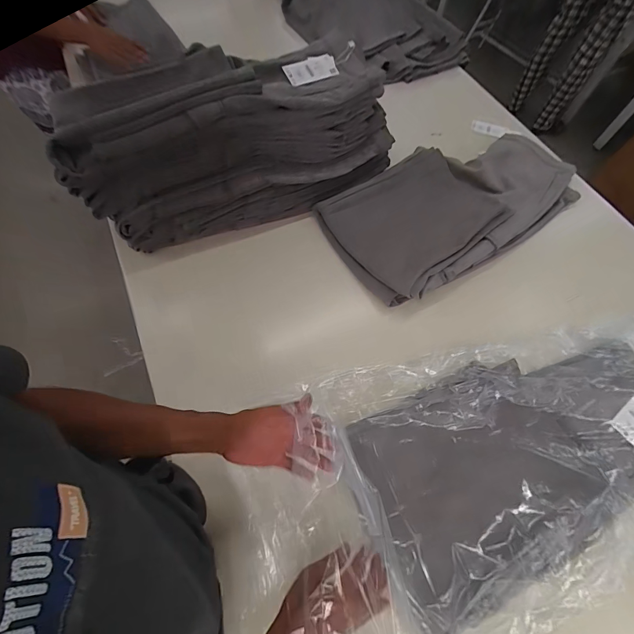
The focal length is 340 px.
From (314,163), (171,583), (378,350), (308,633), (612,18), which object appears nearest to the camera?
(171,583)

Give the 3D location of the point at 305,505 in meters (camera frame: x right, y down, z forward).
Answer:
(-0.018, 0.295, 0.531)

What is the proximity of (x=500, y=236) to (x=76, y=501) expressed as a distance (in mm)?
826

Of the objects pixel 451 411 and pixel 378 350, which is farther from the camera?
pixel 378 350

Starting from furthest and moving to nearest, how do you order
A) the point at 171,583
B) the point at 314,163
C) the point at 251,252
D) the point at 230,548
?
the point at 251,252 → the point at 314,163 → the point at 230,548 → the point at 171,583

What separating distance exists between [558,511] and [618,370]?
265 millimetres

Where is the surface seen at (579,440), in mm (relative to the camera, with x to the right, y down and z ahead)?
(453, 212, 584)

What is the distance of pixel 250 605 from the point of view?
0.483m

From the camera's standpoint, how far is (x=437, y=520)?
0.526 m

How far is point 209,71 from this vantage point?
0.562 meters

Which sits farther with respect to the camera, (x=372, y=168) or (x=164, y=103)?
(x=372, y=168)

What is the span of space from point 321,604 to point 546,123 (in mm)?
2611

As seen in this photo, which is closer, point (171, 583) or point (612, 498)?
point (171, 583)

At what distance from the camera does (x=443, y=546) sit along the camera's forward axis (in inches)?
20.02

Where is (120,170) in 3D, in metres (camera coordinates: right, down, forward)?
(-0.324, -0.242, 0.557)

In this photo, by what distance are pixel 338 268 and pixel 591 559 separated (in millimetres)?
719

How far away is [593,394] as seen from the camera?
595mm

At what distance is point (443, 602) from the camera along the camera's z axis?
468 mm

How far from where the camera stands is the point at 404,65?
117.6 centimetres

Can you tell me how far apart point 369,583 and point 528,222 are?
2.537 ft

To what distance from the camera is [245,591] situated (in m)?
0.491

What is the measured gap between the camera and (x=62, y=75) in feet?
3.433

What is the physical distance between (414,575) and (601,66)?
2.564 meters
